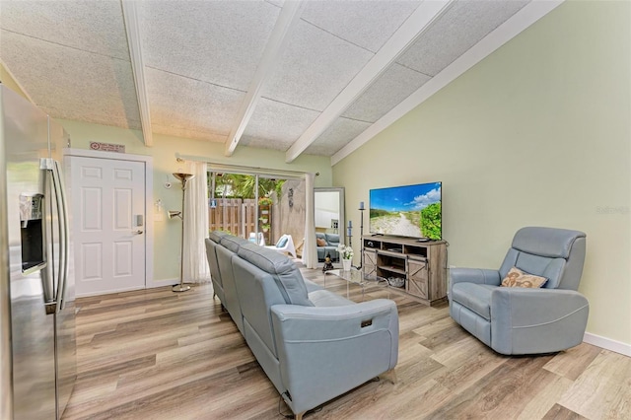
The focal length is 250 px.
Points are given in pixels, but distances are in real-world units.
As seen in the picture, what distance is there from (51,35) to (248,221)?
11.4ft

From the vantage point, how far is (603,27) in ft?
7.22

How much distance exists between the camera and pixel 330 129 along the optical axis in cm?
454

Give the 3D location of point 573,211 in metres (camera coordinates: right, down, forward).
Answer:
(2.52, 0.01, 2.40)

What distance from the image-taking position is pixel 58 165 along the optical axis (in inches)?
54.4

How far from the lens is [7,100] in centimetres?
96

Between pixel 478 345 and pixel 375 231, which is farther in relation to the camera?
pixel 375 231

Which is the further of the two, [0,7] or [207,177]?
[207,177]

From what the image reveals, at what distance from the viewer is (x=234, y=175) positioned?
16.0 feet

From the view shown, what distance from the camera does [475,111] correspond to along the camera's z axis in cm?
314

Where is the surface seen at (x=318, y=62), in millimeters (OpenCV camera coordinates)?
(41, -1769, 2945)

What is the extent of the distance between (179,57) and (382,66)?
7.40 feet

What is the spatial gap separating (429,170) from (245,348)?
334 cm

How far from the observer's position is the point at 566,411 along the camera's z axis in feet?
4.92

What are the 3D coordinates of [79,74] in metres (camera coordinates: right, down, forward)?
(-2.63, -1.51, 2.73)

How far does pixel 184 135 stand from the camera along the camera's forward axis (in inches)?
165

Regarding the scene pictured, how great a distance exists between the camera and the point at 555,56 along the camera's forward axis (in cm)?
248

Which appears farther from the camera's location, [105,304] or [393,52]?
[105,304]

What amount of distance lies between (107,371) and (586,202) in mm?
4377

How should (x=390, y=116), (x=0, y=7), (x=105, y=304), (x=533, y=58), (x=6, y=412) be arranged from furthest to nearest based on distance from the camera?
(x=390, y=116), (x=105, y=304), (x=533, y=58), (x=0, y=7), (x=6, y=412)

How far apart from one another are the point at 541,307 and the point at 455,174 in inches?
74.5

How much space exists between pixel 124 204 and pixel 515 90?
215 inches

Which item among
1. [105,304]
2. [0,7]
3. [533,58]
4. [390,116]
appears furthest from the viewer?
[390,116]
